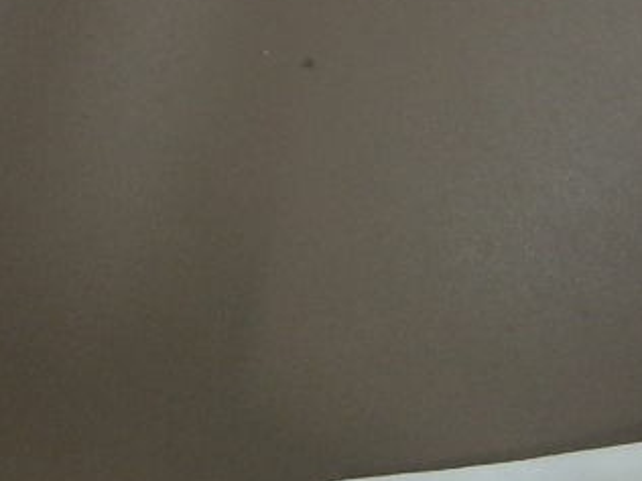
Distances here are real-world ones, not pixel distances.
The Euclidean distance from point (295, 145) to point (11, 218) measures 78 mm.
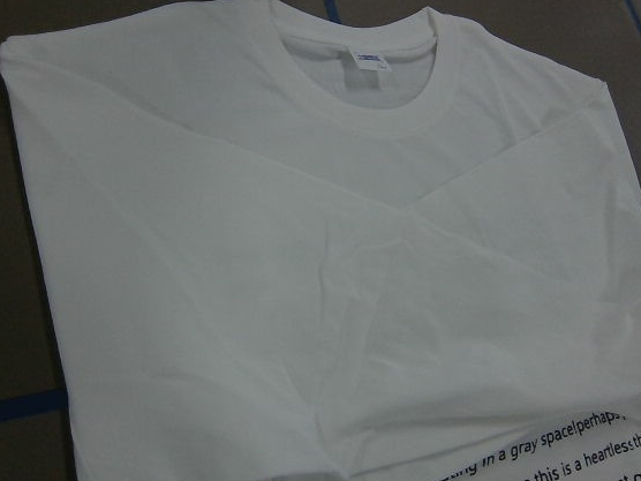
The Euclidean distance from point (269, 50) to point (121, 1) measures 103 mm.
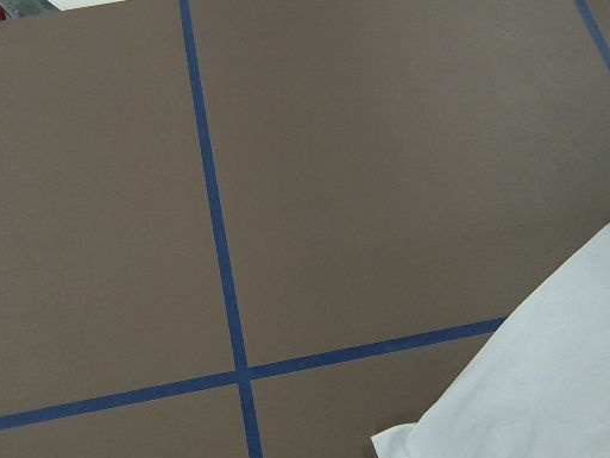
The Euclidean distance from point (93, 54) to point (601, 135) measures 492 mm.
